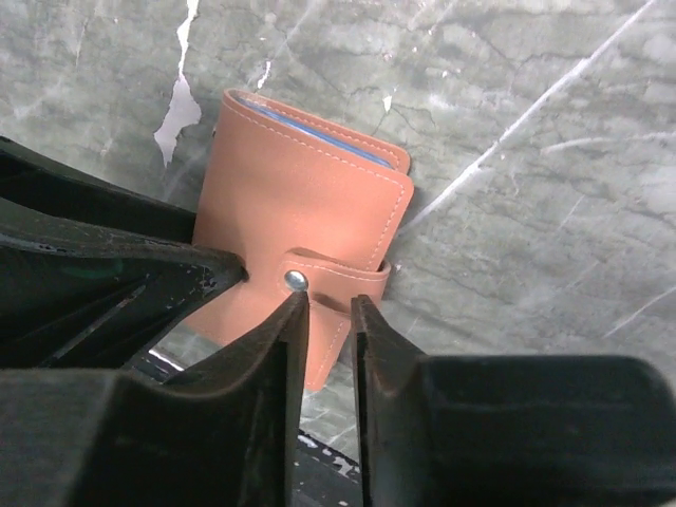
How far off is point <609, 73> from whoever took this picture? (in centimeters)
12.2 cm
Point <317, 85> is how far from the camera? (in centimeters)
15.0 cm
dist point <50, 179> to point <150, 169>? (in centimeters)
5.7 cm
Hey, which is nearer the camera, point <150, 169> or point <502, 137>?
point <502, 137>
